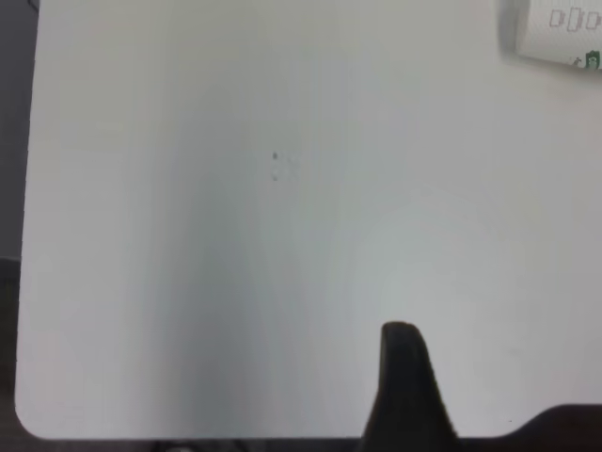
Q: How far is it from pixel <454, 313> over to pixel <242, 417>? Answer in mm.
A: about 197 mm
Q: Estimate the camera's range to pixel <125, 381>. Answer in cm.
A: about 48.0 cm
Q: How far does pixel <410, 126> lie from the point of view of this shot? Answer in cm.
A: about 51.3 cm
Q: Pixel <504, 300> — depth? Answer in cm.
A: about 49.1 cm
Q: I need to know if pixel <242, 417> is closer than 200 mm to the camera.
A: no
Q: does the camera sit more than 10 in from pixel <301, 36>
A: yes
